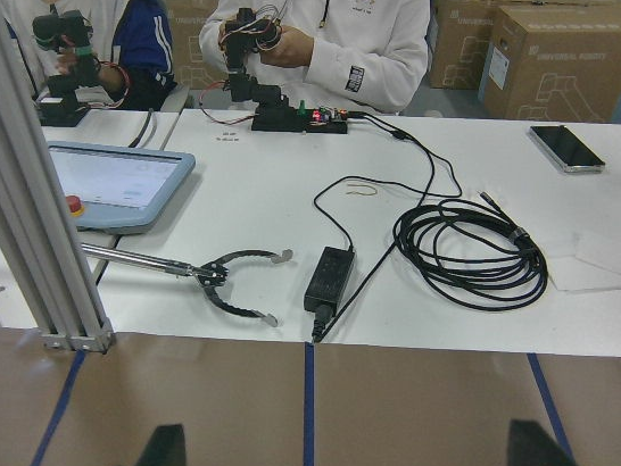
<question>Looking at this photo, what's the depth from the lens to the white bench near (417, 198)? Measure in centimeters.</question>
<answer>I'd estimate 91 centimeters.</answer>
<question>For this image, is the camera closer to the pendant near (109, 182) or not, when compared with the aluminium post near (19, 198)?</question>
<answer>No.</answer>
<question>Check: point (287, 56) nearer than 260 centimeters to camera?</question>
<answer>Yes.</answer>
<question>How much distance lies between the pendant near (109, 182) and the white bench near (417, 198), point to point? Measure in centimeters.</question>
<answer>~52 centimeters</answer>
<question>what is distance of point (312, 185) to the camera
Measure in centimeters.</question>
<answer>Close to 94 centimeters.</answer>
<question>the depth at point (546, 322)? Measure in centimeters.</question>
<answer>Close to 70 centimeters.</answer>
